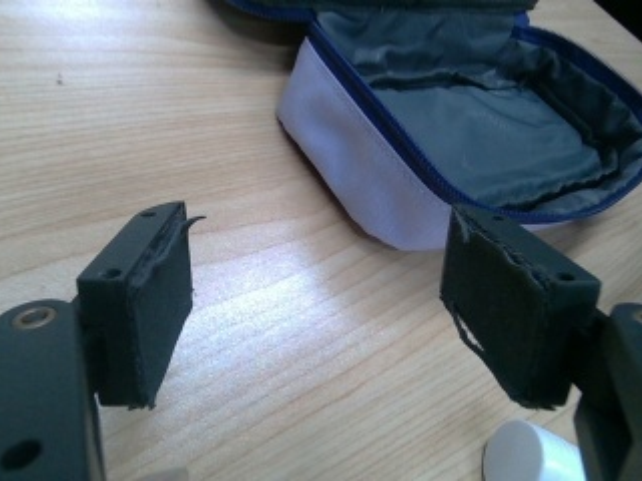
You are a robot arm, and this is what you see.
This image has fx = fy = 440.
Determine whether the spot at 271,237 is positioned at a distance of less than 30 cm from the camera. Yes.
Which is more close to camera, the spot at 480,433 or the spot at 105,341? The spot at 105,341.
Tell me the distance between the spot at 9,31 and the spot at 105,341. 17.0 cm.
what depth is the spot at 598,133 at 29.0 cm.
